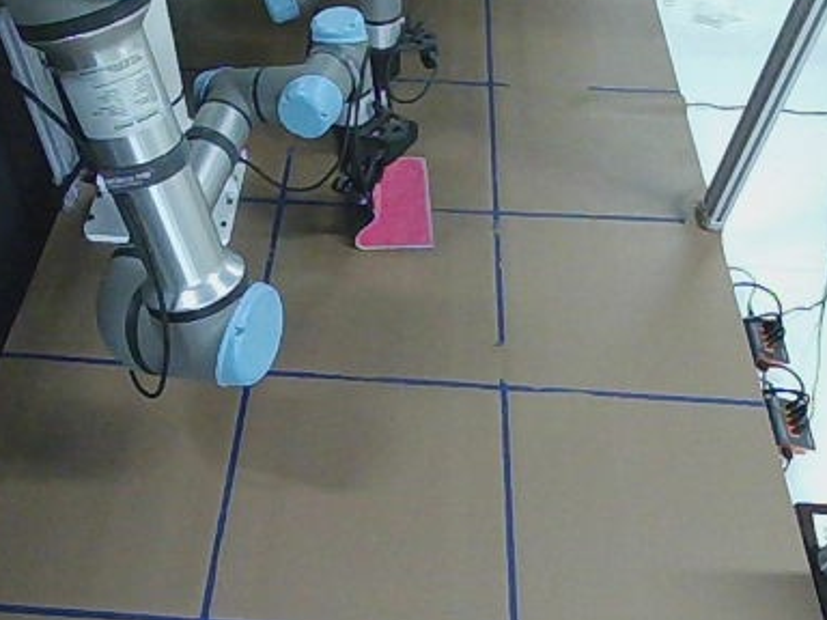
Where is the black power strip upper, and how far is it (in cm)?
(765, 332), 137.7 cm
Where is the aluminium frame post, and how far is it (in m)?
(767, 113), 1.231 m
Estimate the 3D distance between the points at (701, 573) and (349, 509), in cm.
47.9
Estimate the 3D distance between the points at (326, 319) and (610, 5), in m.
1.18
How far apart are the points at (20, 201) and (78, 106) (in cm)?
93.0
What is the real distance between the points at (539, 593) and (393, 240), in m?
0.68
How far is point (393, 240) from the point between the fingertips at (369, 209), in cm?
8.7
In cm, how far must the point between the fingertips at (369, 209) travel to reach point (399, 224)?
10.6
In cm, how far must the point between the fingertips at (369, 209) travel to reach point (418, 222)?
13.2
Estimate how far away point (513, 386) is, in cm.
123.7
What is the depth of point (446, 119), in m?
1.63
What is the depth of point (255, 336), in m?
0.86
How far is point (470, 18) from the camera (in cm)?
185.3
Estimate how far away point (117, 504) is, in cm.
111.9
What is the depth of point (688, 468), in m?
1.16
